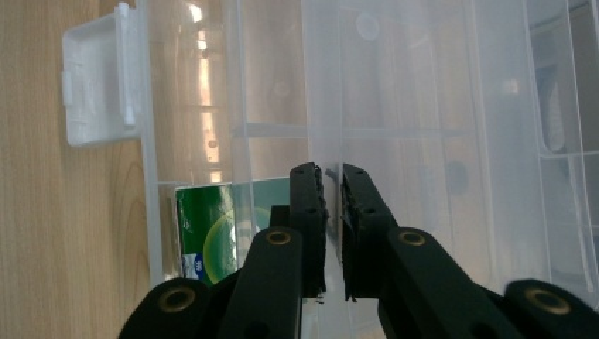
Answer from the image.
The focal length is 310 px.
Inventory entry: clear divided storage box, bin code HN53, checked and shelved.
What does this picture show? A black gripper reaches over a clear plastic box with compartments, which sits on a wood-grain surface and has a green packet in it.
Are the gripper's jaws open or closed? Nearly closed, with a narrow gap
What is the direct line distance between the point at (198, 132) and the green packet at (214, 230) in mm? 110
What depth would a depth sensor at the camera report for the point at (102, 153) in mm? 225
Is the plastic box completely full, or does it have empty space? It has plenty of empty space.
how much further back is the point at (167, 156) compared to the green packet at (214, 230)
Measure in mm. 66
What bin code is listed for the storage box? The bin code listed is HN53.
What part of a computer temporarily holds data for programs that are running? RAM
